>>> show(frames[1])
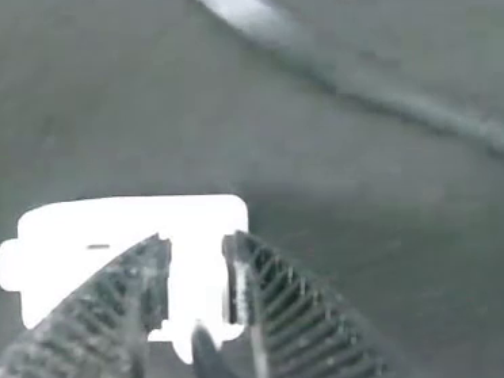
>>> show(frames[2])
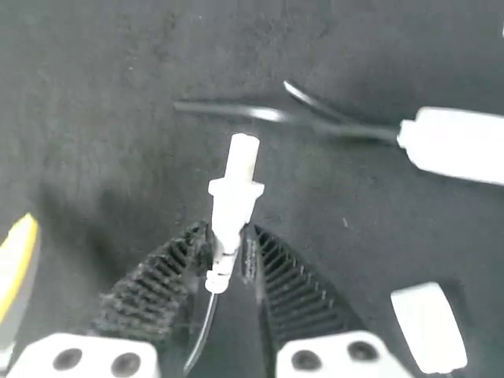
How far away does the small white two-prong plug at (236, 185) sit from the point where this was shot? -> around 12.7cm
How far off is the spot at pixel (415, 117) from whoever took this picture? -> around 19.4cm
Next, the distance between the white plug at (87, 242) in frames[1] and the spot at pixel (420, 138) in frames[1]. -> around 8.2cm
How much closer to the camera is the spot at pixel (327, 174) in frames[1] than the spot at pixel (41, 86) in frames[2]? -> 6.4cm
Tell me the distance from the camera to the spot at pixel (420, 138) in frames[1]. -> around 14.9cm
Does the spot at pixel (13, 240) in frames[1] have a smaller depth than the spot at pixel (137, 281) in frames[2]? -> no
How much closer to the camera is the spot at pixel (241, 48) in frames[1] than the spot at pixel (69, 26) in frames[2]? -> 5.5cm
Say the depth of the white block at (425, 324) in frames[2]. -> around 21.2cm
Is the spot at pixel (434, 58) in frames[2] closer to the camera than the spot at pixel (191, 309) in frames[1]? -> no
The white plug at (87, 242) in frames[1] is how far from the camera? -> around 13.8cm
